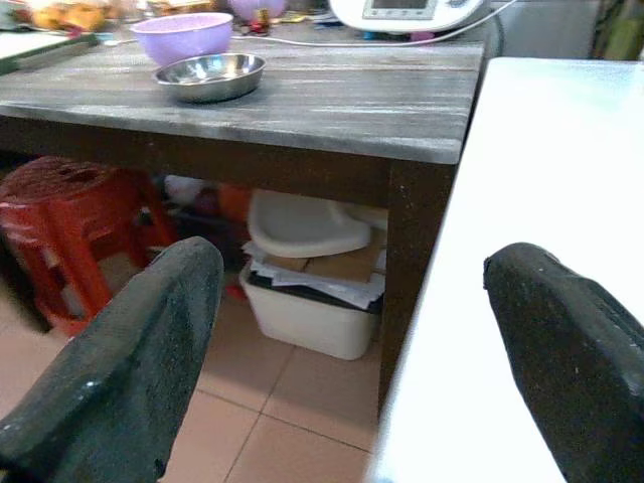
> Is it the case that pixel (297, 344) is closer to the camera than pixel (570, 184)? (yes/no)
No
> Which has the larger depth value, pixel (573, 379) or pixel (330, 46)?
Pixel (330, 46)
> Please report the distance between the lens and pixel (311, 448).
846 millimeters
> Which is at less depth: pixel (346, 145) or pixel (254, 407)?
Pixel (346, 145)
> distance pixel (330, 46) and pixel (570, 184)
495 millimeters
